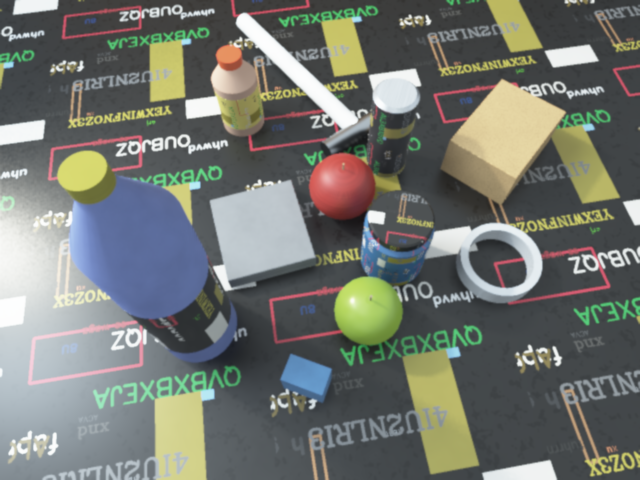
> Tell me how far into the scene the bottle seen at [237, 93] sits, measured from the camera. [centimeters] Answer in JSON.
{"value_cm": 63.8}
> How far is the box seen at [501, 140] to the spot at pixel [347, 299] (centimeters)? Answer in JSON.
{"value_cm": 28.5}
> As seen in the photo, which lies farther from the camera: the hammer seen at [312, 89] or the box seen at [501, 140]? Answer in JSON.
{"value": "hammer"}
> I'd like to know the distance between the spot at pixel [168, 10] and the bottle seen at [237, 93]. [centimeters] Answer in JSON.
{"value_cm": 31.5}
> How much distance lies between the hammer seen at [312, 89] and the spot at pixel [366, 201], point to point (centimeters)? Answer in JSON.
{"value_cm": 21.6}
